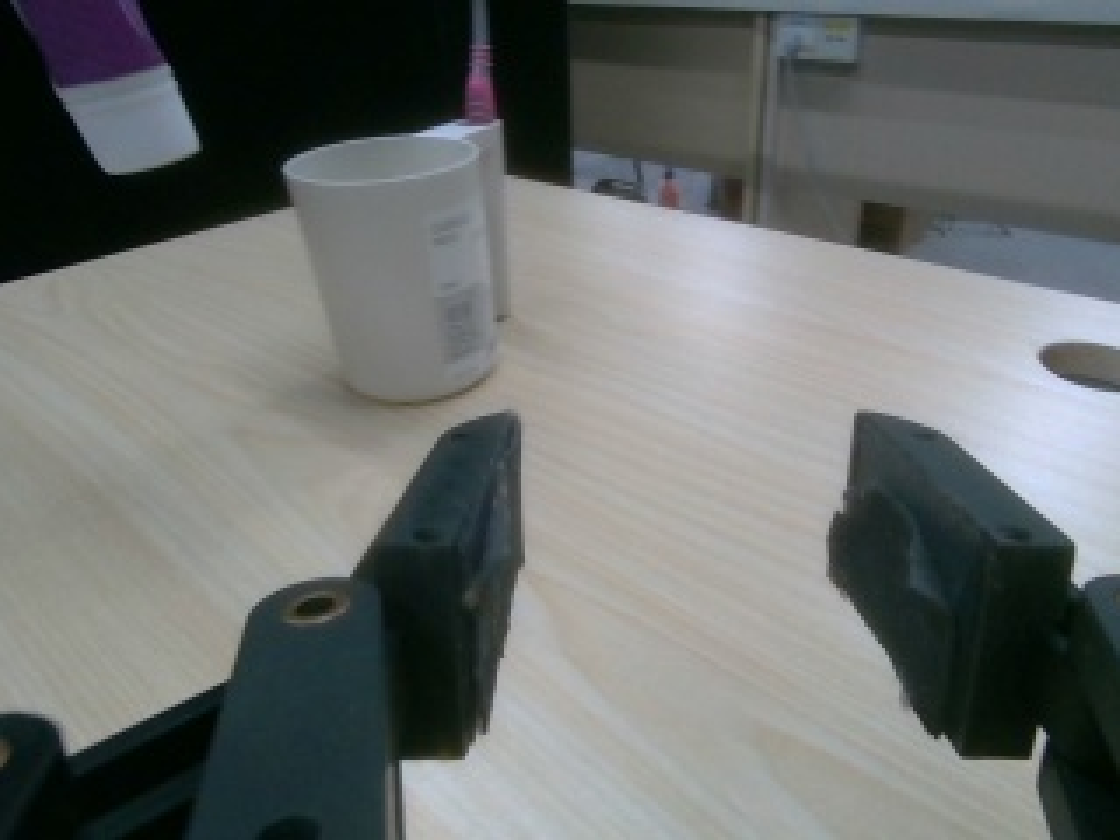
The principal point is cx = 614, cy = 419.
**Question:** In cm, what is the displacement from the camera's optical center to the purple tube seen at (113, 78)? Use the axes x right, y down, z forward.
**Answer:** [-13.1, -8.9, 19.7]

**Question:** Tell me the coordinates of the white cup in the camera's frame of reference, where the axes are x right, y down, z forward, in cm.
**Answer:** [-8.2, -8.3, 27.3]

